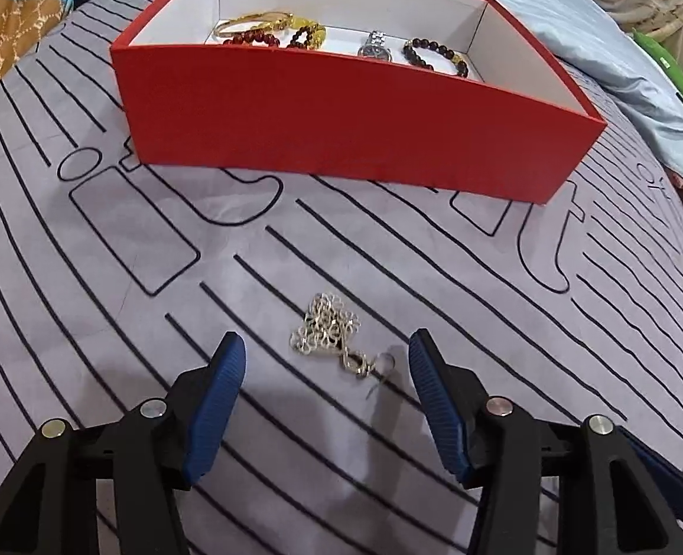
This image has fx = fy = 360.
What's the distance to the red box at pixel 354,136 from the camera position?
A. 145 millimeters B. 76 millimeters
A. 145 millimeters
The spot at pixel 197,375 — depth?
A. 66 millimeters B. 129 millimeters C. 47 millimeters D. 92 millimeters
D. 92 millimeters
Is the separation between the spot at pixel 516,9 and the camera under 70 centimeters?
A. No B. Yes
B. Yes
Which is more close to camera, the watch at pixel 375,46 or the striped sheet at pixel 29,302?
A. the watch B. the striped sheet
B. the striped sheet
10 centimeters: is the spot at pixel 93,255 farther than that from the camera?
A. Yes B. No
A. Yes
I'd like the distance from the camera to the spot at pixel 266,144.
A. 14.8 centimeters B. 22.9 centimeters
A. 14.8 centimeters
